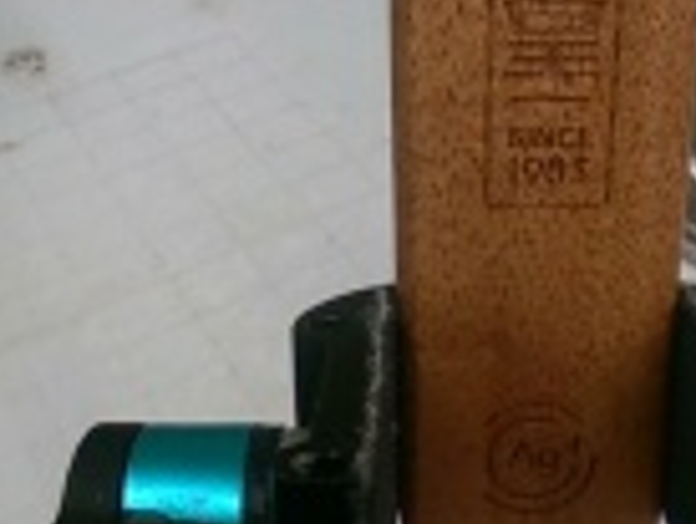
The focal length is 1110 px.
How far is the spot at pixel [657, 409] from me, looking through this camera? 3.5 inches
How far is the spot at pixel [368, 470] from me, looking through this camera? 2.8 inches
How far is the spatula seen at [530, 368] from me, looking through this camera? 3.5 inches
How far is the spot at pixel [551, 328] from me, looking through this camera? 3.5 inches
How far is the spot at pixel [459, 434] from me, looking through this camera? 3.6 inches
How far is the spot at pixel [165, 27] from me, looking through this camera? 17.5 inches
